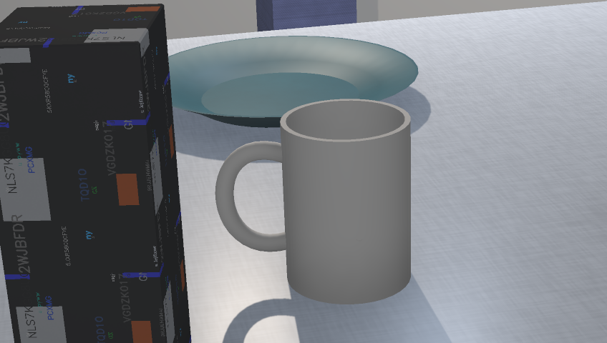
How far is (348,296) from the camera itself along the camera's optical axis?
1.995 ft

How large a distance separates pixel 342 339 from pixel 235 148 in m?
0.288

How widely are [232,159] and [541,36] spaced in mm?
557

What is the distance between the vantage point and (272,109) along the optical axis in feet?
2.959

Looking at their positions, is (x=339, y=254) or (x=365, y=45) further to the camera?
(x=365, y=45)

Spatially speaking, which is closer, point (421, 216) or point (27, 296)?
point (27, 296)

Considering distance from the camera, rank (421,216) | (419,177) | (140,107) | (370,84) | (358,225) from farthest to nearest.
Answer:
(370,84), (419,177), (421,216), (358,225), (140,107)

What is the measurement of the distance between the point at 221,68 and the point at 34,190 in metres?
0.524

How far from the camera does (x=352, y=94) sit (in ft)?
3.051

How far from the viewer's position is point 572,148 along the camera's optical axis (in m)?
0.812

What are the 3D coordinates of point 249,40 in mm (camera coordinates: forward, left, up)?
(1024, 48, 117)

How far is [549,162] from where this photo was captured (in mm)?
788

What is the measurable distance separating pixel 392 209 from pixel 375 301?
0.169 ft

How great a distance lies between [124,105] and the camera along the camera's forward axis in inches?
18.16

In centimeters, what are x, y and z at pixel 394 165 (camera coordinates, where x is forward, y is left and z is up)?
(59.1, -4.7, 0.3)

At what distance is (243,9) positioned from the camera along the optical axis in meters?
3.745

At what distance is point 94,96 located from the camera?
1.511 feet
